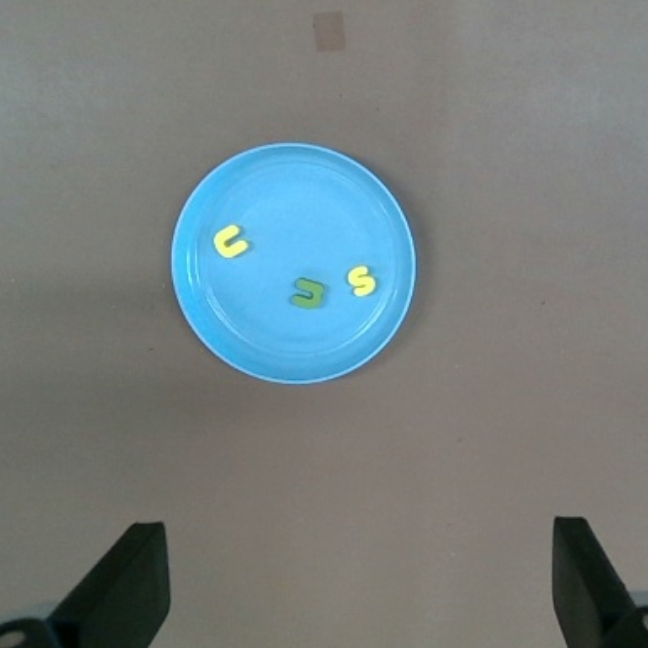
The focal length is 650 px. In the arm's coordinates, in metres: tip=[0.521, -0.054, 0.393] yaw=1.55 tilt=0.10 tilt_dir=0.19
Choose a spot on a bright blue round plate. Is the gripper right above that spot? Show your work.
Bright blue round plate: pixel (293, 248)
Where the gripper would land: (383, 275)
Offset right in the picture: about -0.075 m
Offset up in the picture: about 0.024 m
Picture right, in the arm's axes = (cos(yaw), sin(yaw)) = (cos(1.55), sin(1.55)) = (0.021, 1.000)
Picture up, in the arm's axes = (-sin(yaw), cos(yaw)) = (-1.000, 0.021)
Move = offset right * picture right + offset up * picture up = -0.075 * (0.021, 1.000) + 0.024 * (-1.000, 0.021) = (-0.026, -0.074) m
Target = tip + move = (0.521, -0.054) + (-0.026, -0.074) = (0.495, -0.128) m
Length of the move = sqrt((-0.026)^2 + (-0.074)^2) = 0.078 m
Lined up (within 0.02 m)? 0.078 >= 0.02, so no
